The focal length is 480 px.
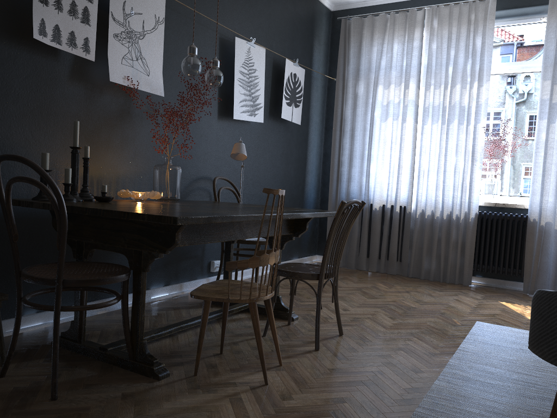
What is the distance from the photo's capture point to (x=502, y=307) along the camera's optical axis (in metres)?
3.91

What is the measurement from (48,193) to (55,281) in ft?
1.14

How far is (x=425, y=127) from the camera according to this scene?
491cm

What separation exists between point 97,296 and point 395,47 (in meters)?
3.92

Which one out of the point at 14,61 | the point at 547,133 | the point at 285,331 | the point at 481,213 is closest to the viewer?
the point at 14,61

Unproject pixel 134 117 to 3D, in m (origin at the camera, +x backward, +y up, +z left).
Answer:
(-3.19, 0.65, 0.95)

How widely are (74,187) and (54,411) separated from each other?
1.13 meters

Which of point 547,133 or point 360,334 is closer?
point 360,334

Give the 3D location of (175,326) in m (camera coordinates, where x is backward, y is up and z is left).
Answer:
(-2.66, -0.60, 0.57)

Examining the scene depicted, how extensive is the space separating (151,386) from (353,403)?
2.75 ft

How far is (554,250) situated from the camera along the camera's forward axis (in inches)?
172

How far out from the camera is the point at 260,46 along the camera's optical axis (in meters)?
4.24

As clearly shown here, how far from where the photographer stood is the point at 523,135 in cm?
466

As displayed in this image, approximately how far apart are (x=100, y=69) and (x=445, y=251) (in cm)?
361

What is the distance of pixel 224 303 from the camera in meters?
2.38

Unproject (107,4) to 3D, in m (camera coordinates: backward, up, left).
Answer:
(-2.93, 1.29, 1.04)

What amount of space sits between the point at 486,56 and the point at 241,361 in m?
3.87

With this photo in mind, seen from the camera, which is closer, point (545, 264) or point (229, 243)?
point (229, 243)

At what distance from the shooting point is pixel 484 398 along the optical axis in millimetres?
2077

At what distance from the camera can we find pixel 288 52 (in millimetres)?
4843

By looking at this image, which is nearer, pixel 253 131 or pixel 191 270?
pixel 191 270

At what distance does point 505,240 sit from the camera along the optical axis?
4.63 metres

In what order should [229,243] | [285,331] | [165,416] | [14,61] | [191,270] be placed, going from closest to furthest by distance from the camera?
1. [165,416]
2. [14,61]
3. [285,331]
4. [229,243]
5. [191,270]
